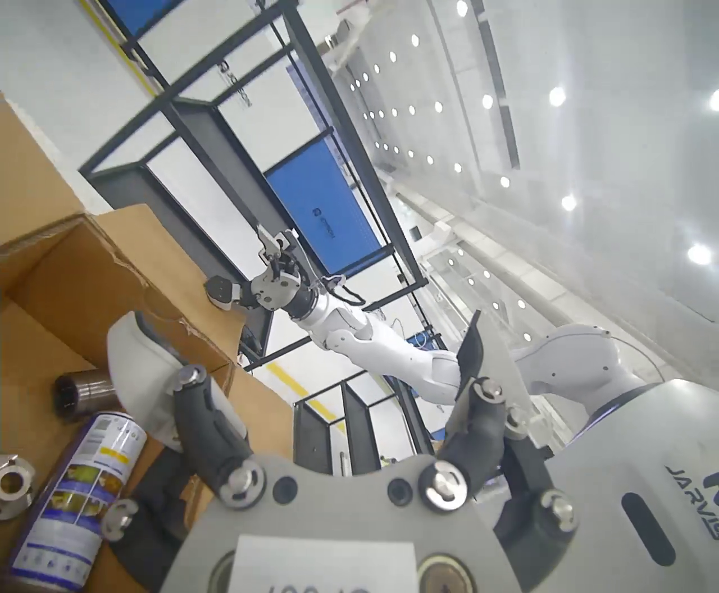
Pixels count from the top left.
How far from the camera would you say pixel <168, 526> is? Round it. I'd estimate 0.07 meters.
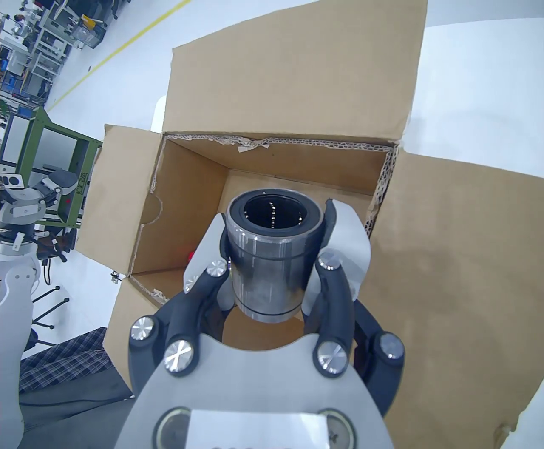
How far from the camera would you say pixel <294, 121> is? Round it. I'd estimate 0.19 meters.
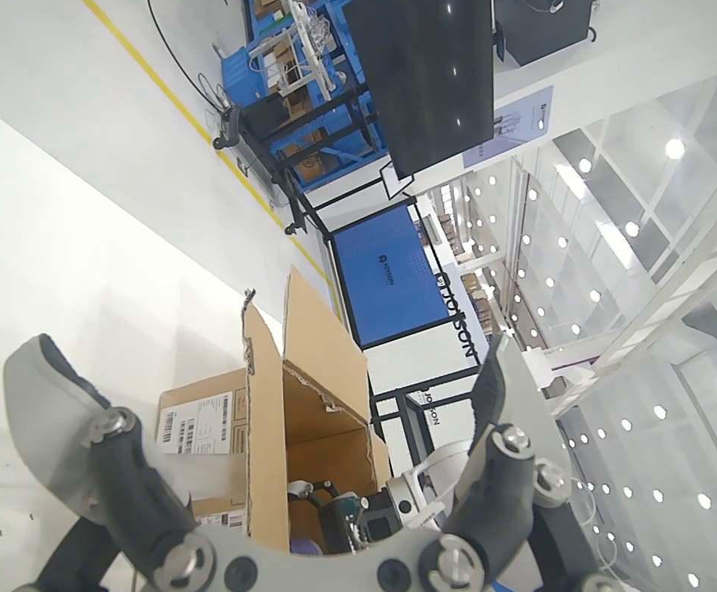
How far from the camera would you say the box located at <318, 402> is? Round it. I'd estimate 0.46 meters.
